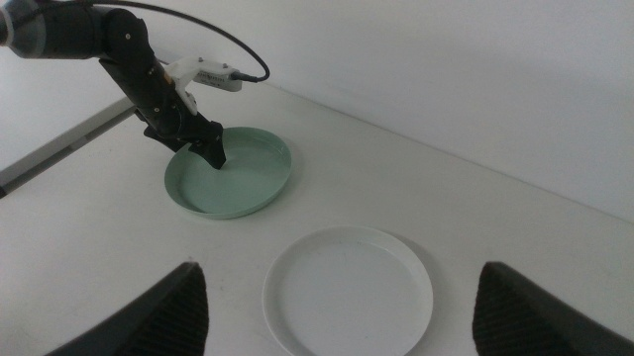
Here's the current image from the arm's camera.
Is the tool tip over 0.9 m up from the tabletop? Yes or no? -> no
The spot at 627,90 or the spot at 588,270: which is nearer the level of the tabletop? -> the spot at 588,270
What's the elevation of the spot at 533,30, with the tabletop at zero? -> 0.216 m
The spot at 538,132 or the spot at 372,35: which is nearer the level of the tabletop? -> the spot at 538,132
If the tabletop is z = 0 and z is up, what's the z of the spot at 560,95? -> 0.150 m
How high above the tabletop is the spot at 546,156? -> 0.055 m
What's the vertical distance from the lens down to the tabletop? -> 0.468 m
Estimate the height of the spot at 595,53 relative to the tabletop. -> 0.207 m
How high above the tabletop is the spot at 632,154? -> 0.102 m
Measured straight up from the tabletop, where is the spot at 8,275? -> 0.000 m
